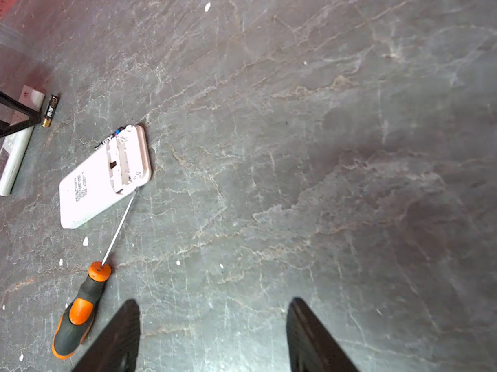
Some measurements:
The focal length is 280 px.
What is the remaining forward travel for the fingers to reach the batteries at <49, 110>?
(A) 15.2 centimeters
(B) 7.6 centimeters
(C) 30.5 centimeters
(C)
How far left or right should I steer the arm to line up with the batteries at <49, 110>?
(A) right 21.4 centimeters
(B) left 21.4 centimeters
(B)
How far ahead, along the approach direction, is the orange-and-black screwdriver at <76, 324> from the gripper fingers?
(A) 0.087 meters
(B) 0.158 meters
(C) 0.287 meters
(A)
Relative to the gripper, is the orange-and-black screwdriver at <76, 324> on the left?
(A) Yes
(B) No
(A)
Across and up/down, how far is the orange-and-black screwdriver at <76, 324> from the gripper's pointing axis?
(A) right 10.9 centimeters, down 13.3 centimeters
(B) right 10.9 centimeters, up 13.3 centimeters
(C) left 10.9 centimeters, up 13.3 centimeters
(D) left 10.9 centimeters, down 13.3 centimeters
(D)
